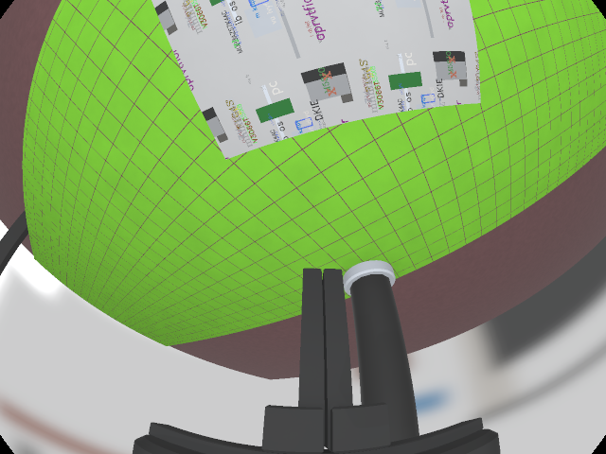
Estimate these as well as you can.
With pixel <480, 177> set to zero depth, pixel <368, 290> sits at 8.4 centimetres.
Pixel <343, 120> and pixel <237, 237> sit about 21.1 centimetres from each other.
The photo places pixel <105, 241> at a depth of 33.0 centimetres.
Pixel <237, 237> lies at roughly 31.7 centimetres from the camera.
Along the camera's viewing axis, pixel <343, 120> is 20.6 centimetres out.
Measured point to point, pixel <105, 241> and pixel <368, 290> are 49.0 centimetres apart.
